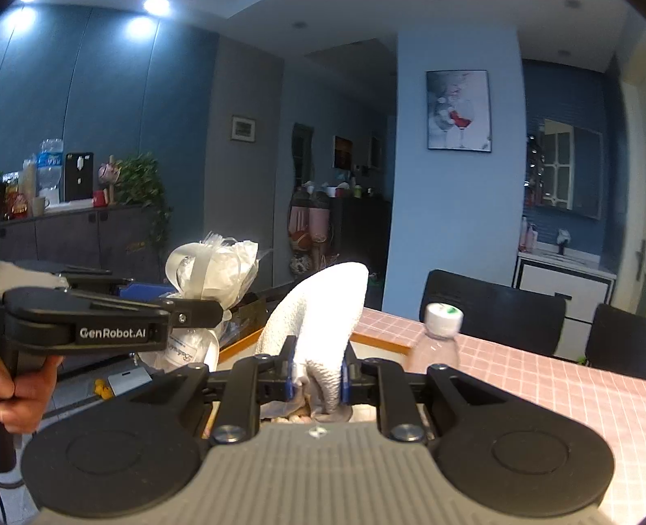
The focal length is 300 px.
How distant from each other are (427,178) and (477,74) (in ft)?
2.806

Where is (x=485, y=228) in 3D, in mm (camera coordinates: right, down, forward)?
(1059, -227, 1772)

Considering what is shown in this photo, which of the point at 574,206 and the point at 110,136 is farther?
the point at 574,206

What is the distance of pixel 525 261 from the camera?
1.684 m

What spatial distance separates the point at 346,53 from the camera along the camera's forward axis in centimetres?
240.8

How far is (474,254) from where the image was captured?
1.841 meters

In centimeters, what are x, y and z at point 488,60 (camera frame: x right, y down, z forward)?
(111.4, -137.4, 149.3)

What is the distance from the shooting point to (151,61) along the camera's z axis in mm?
1456

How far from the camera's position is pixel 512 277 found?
170.8cm

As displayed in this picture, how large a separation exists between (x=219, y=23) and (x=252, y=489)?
2.594 m

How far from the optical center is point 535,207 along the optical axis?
1982mm

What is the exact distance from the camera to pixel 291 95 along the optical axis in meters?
2.664

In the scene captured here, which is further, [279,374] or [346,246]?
[346,246]

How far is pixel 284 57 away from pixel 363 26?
3.055 feet

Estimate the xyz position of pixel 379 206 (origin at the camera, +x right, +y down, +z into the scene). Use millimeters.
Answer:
(731, -724, 3847)

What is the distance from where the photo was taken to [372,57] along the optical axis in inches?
96.36

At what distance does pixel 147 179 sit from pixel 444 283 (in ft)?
5.356

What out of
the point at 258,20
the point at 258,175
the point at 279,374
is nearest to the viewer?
the point at 279,374

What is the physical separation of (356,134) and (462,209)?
7.660 ft

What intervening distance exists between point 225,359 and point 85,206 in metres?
1.537

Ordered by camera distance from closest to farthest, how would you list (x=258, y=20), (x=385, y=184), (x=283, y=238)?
(x=258, y=20), (x=283, y=238), (x=385, y=184)

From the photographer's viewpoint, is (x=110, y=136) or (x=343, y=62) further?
(x=343, y=62)

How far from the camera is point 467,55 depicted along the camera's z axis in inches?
61.50
